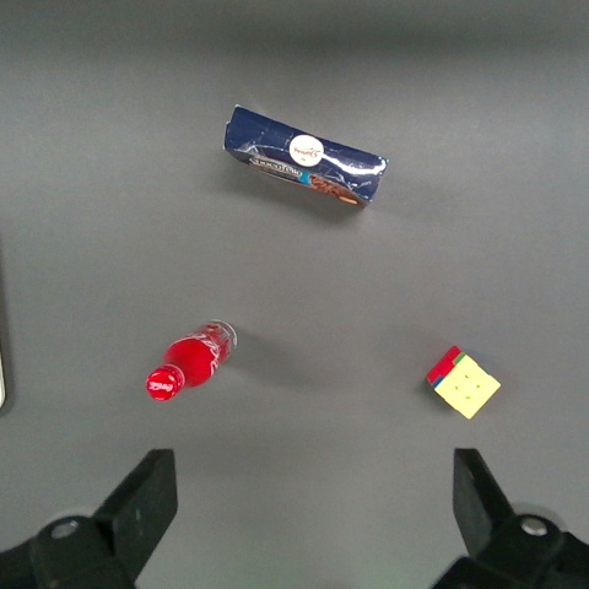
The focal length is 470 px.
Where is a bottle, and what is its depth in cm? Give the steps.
Position in the image: (193, 358)
Opposite edges: (173, 343), (208, 377)
Size in pixels = sqrt((208 - 173)**2 + (377 - 343)**2) = 49 px
Real size ~ 5.0 cm
Distance = focal length * real size / size in pixels = 470 * 5.0 / 49 = 48.0 cm
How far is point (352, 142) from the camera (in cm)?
57.7
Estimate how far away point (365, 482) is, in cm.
62.4
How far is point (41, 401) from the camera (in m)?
0.598
